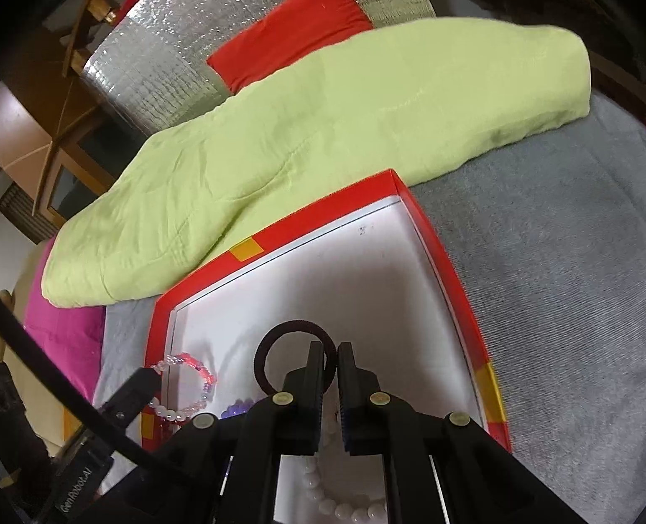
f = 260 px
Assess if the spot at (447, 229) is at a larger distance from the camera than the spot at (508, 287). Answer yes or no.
Yes
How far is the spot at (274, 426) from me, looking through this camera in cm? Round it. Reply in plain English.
The depth is 6 centimetres.
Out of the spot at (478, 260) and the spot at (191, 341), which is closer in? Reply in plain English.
The spot at (478, 260), by the look of it.
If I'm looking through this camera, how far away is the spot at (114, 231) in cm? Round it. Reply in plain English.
The camera is 27 centimetres from the spot at (114, 231).
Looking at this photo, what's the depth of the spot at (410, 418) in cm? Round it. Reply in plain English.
Roughly 6 centimetres from the viewpoint.
